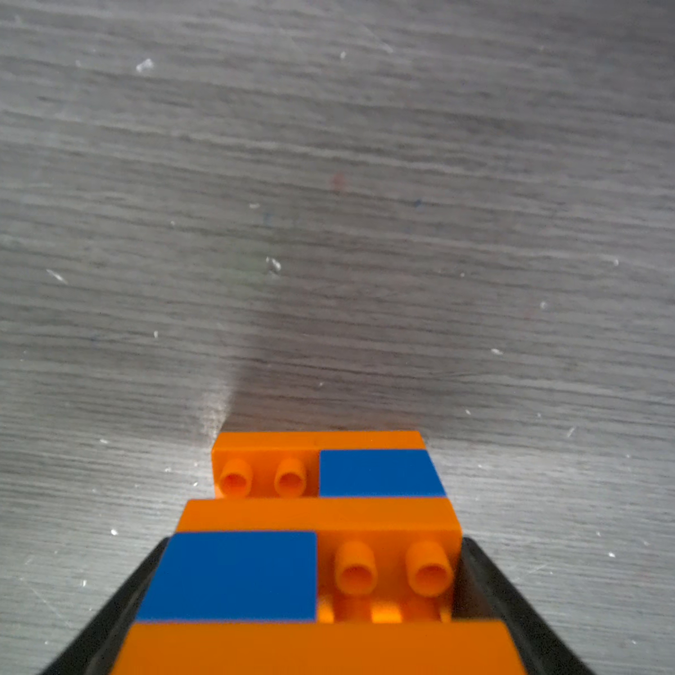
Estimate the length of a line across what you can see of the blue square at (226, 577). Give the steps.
Physical size: about 2.9 cm
Edge pixels: (153, 577), (316, 577)
Size in the image = 316 - 153 = 163 px
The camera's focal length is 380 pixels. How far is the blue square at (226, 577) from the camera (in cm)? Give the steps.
Distance from the camera = focal length * physical size / size in the image = 380 * 2.9 / 163 = 6.8 cm
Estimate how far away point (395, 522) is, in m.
0.08
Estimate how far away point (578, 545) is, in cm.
12.9
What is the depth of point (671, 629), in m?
0.14
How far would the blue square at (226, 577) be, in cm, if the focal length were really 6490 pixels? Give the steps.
Distance from the camera = focal length * physical size / size in the image = 6490 * 2.9 / 163 = 115.5 cm
